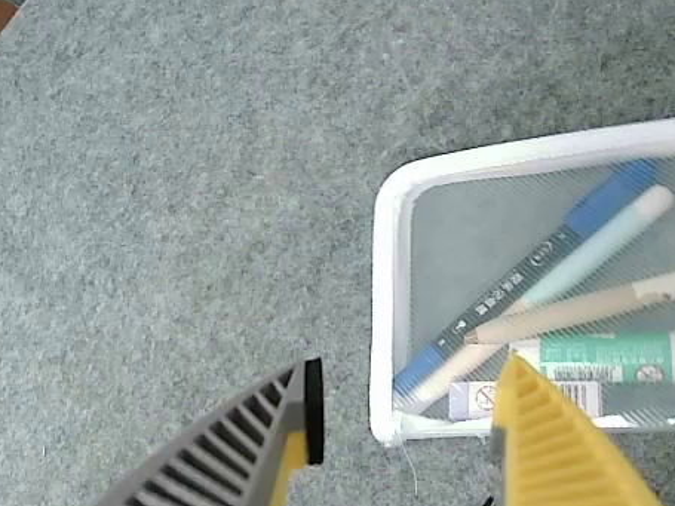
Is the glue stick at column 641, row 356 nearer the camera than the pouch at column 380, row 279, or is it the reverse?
the glue stick
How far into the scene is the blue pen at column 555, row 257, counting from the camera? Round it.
28 centimetres
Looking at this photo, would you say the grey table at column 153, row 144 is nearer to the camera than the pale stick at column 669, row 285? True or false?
false
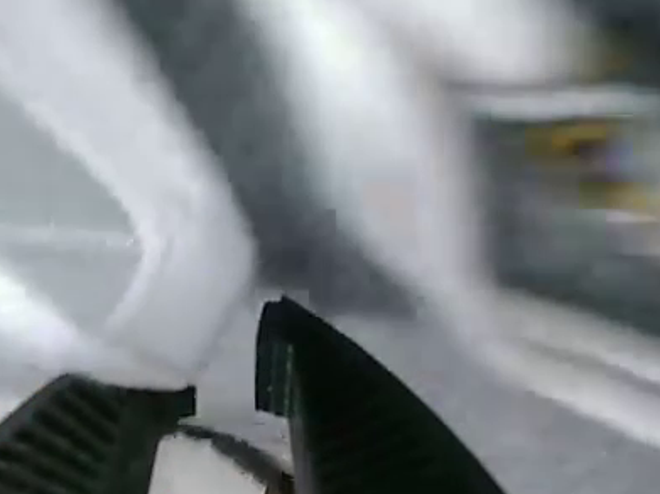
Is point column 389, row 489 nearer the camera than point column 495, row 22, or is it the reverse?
point column 495, row 22
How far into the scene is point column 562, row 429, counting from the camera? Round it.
15 centimetres
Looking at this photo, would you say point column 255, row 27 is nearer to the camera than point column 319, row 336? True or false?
true
